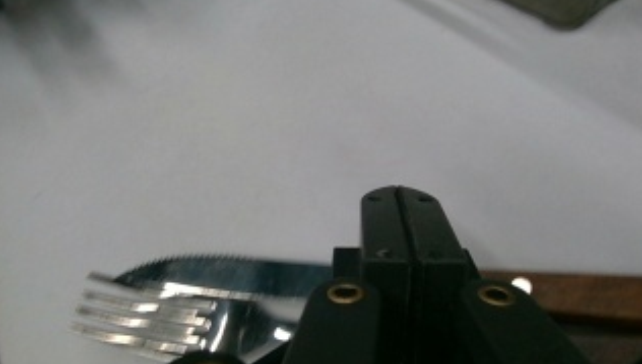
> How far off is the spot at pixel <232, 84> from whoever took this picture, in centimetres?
22.6 centimetres
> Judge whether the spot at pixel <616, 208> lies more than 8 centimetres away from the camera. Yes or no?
Yes
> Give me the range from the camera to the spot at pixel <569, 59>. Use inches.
7.2 inches
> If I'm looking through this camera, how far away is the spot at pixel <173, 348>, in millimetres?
151 millimetres
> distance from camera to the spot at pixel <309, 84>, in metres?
0.213 metres
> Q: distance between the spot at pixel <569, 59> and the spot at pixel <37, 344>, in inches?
9.4 inches
